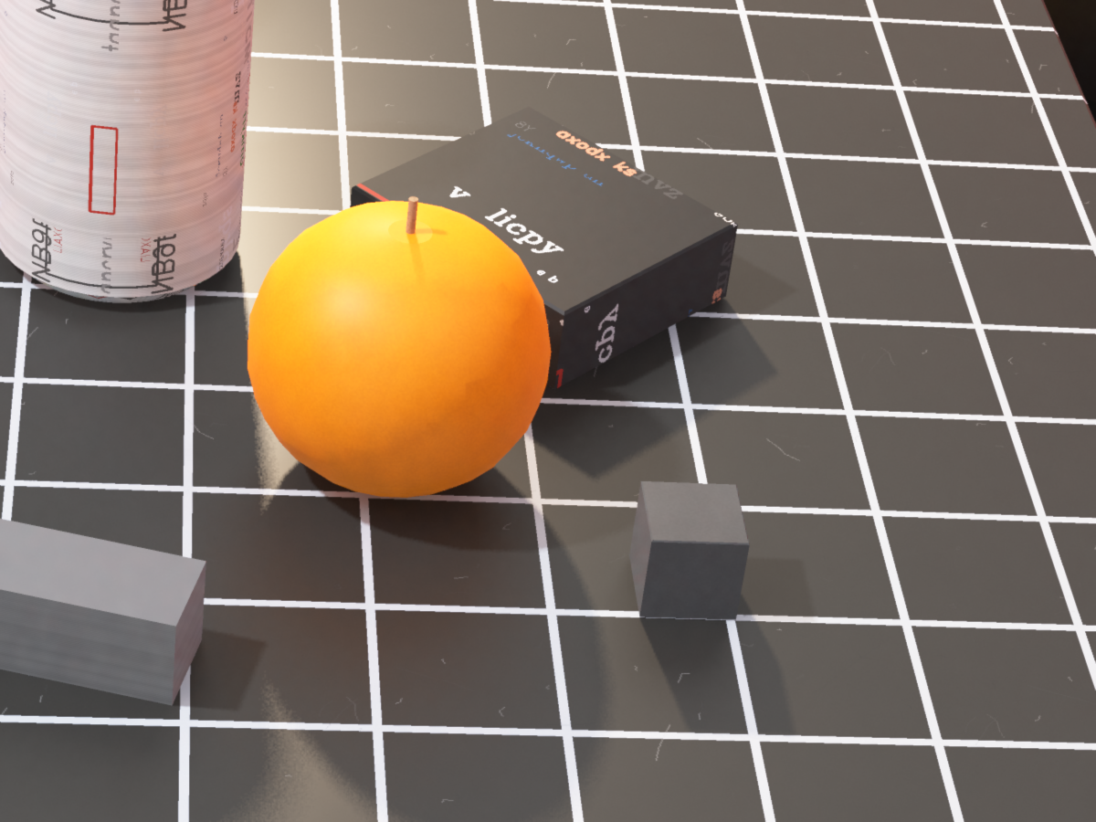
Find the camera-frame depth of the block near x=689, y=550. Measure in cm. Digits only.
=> 84.2
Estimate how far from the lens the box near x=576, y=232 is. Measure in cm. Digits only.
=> 95.4
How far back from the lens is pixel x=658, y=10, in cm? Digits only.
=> 113.0
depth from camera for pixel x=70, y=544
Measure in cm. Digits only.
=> 81.2
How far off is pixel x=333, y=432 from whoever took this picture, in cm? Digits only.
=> 84.7
